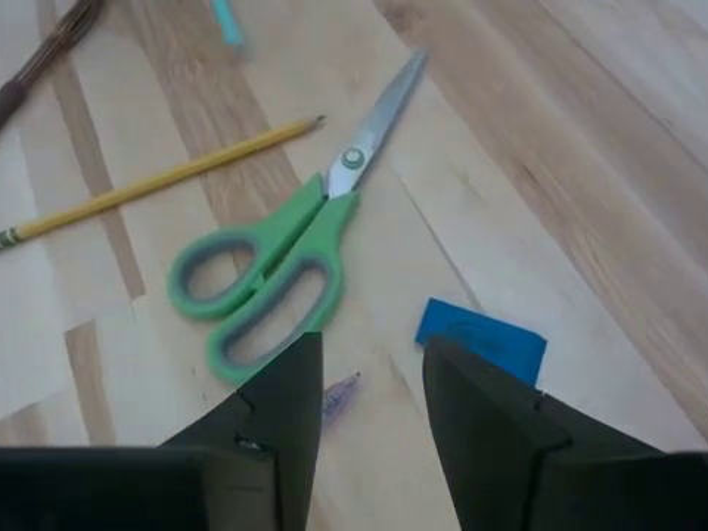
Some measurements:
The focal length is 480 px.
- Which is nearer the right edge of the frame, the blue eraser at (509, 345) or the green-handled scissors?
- The blue eraser.
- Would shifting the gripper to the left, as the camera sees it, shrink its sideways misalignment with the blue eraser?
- No.
